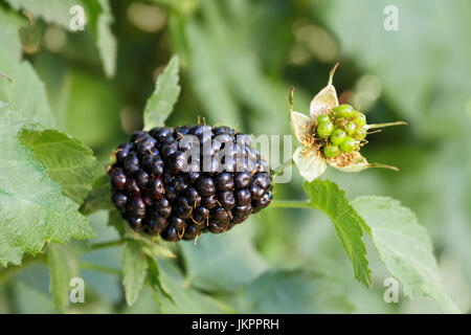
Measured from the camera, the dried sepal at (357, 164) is 5.1 inches away.
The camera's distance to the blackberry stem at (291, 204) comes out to 5.3 inches.
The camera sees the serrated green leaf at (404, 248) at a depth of 5.5 inches.
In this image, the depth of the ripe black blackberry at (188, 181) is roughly 5.0 inches.
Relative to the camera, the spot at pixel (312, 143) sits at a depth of 5.2 inches.
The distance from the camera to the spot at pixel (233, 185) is 5.0 inches.
